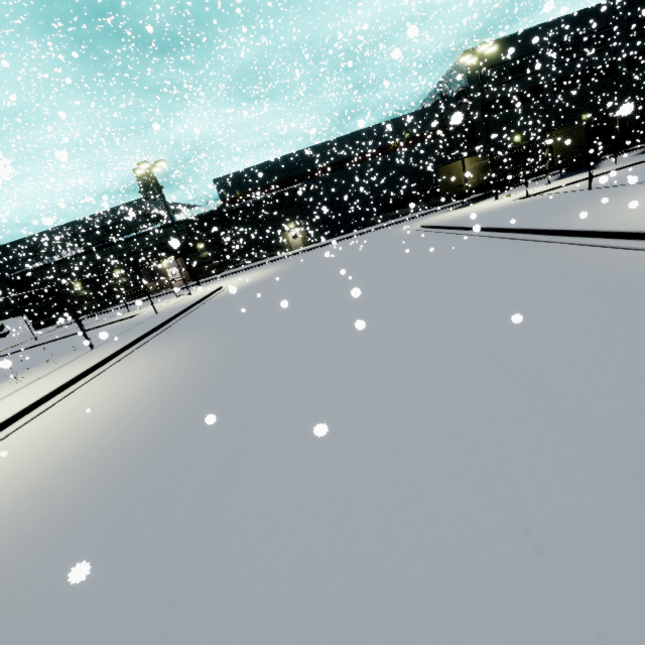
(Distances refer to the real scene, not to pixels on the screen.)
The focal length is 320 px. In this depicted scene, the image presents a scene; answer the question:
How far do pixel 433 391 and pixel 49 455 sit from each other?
22.2 feet

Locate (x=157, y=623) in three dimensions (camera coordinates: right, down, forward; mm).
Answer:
(-1250, 2283, 2447)

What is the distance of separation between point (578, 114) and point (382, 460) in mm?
51512

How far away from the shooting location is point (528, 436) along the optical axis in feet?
10.0

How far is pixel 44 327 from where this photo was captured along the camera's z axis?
45219mm

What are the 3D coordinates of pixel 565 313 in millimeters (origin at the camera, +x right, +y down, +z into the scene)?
(3853, -136, 5105)

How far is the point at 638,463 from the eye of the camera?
2.52 m

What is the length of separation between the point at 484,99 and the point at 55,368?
29718 mm

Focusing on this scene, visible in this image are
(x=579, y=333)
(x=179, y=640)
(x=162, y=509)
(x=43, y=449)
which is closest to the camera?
(x=179, y=640)

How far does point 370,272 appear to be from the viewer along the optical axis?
43.6 feet

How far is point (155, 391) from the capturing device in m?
7.39

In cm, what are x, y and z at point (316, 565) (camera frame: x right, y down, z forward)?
(-4, 190, 251)

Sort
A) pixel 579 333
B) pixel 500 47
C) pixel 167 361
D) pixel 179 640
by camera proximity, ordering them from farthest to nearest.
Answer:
pixel 500 47, pixel 167 361, pixel 579 333, pixel 179 640

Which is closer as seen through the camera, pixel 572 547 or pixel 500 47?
pixel 572 547

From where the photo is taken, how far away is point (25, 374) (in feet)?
43.1

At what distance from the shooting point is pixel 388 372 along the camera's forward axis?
16.4 ft

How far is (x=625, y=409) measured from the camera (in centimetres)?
303

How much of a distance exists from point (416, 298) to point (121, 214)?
262 feet

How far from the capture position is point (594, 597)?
187cm

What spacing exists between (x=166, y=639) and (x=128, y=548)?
1.22 m

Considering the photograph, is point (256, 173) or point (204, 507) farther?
point (256, 173)

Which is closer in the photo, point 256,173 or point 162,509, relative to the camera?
point 162,509

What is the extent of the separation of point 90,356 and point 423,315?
1280cm
